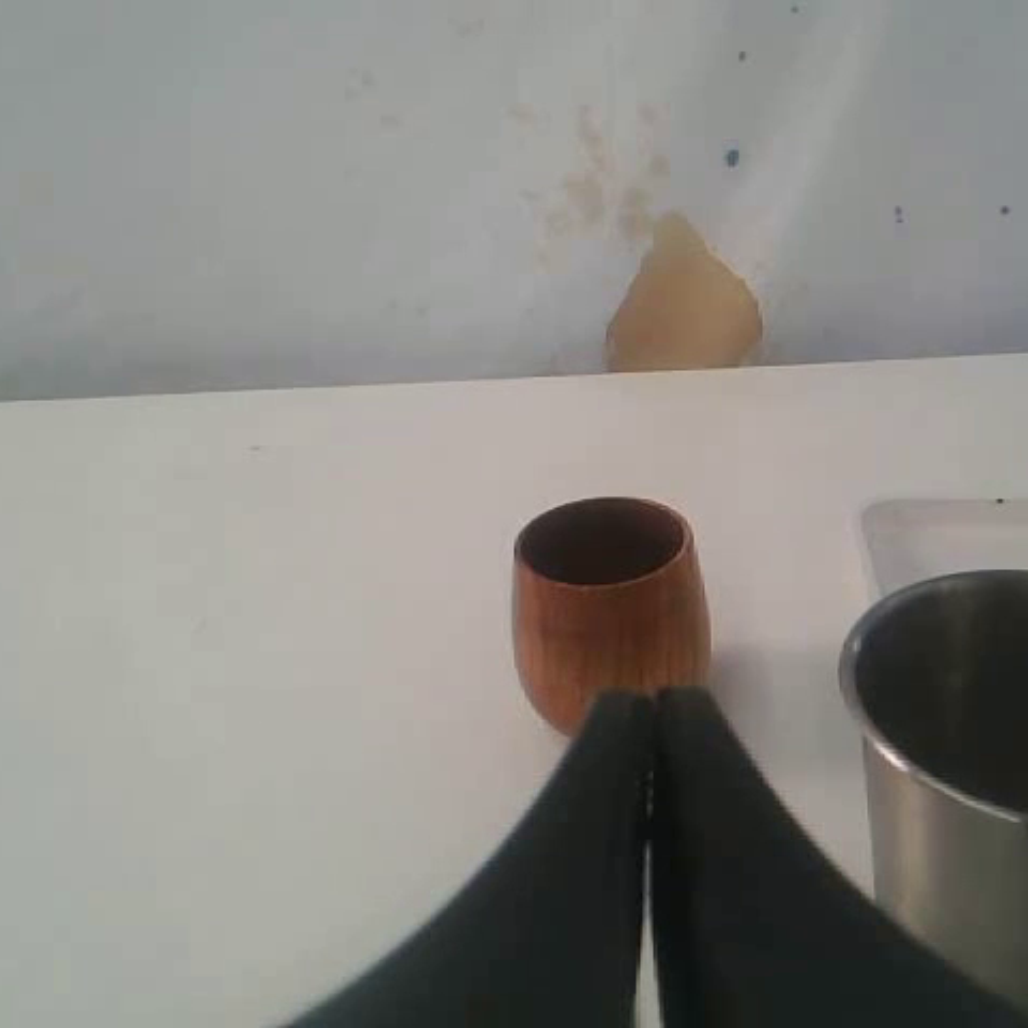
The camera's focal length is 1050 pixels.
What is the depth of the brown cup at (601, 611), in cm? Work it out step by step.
Actual size: about 6.9 cm
Edge pixels: (515, 629), (704, 590)
Apparent size = sqrt((704 - 515)^2 + (629 - 590)^2) = 193 px
Depth = focal length * actual size / apparent size = 1050 * 6.9 / 193 = 37.5 cm
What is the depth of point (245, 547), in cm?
54.5
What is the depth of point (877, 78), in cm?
62.9
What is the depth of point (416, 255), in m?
0.70
